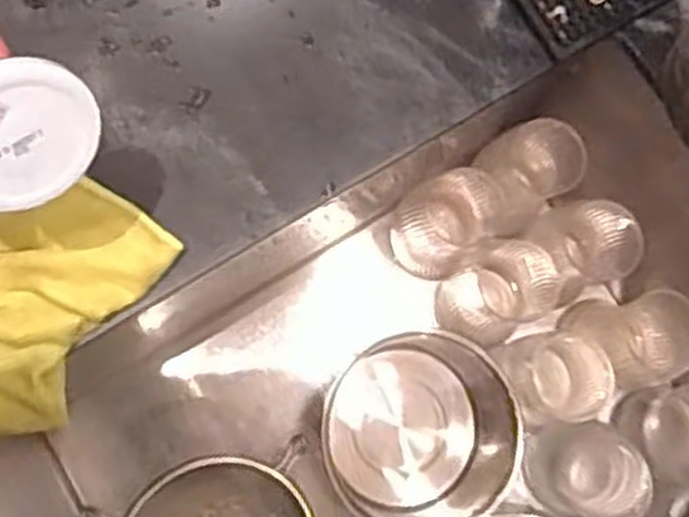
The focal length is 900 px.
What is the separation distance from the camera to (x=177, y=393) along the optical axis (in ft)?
2.68

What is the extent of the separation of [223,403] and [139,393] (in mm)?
73

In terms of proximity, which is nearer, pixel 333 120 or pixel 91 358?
pixel 333 120

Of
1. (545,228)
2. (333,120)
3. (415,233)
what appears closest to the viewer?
(333,120)

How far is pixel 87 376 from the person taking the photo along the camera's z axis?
805 millimetres

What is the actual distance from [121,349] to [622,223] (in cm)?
43.8

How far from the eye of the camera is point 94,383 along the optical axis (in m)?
0.81

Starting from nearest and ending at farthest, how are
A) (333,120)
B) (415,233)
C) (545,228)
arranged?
1. (333,120)
2. (545,228)
3. (415,233)

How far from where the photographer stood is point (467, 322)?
2.692ft

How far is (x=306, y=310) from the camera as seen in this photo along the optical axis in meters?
0.82

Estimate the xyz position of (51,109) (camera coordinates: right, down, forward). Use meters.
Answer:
(-0.117, -0.060, 0.357)

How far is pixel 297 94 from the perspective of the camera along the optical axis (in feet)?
1.78

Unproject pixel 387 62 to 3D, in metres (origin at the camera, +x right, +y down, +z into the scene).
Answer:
(0.027, -0.122, 0.550)

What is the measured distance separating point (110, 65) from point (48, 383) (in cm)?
18.7

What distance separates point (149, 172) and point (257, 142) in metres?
0.07

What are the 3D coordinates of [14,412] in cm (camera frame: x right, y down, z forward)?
(-17.3, 7.9, 49.2)

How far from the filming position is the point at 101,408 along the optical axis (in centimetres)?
81.0

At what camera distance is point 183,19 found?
0.54m

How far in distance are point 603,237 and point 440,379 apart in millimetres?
197

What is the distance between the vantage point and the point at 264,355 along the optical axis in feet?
2.69

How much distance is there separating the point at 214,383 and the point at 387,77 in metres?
0.37

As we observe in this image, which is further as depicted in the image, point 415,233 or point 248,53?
point 415,233

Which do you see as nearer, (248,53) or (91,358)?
(248,53)
